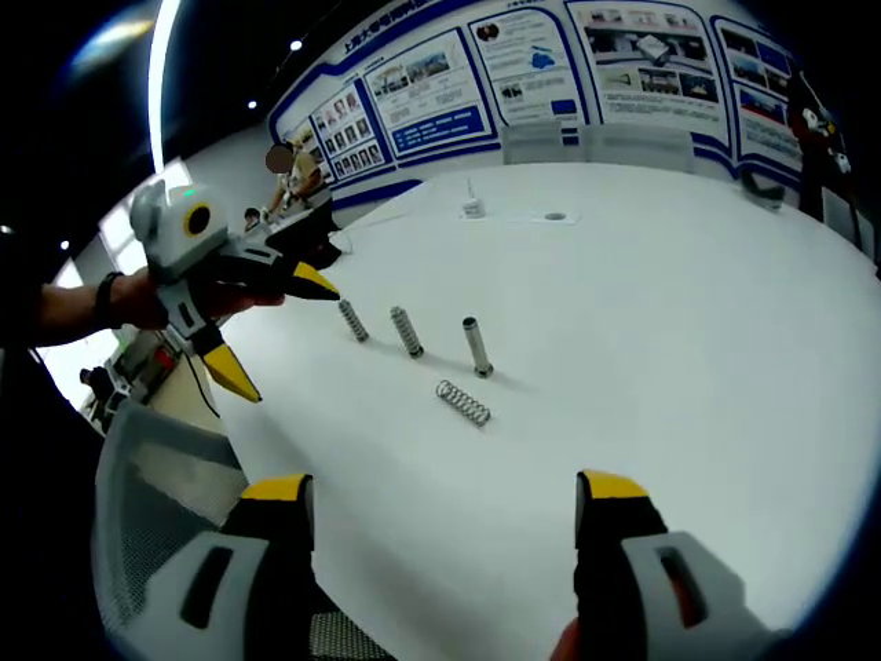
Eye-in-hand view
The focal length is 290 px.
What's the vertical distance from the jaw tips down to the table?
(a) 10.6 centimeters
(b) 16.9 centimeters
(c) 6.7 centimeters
(c) 6.7 centimeters
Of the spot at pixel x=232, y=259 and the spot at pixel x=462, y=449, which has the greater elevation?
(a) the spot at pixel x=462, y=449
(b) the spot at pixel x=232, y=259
(b) the spot at pixel x=232, y=259
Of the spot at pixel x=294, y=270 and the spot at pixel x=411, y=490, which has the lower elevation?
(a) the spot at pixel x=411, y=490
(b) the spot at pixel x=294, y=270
(a) the spot at pixel x=411, y=490
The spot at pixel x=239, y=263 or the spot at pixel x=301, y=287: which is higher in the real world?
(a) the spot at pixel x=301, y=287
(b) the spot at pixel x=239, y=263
(b) the spot at pixel x=239, y=263
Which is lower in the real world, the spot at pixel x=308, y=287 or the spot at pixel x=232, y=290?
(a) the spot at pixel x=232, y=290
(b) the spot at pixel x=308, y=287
(b) the spot at pixel x=308, y=287
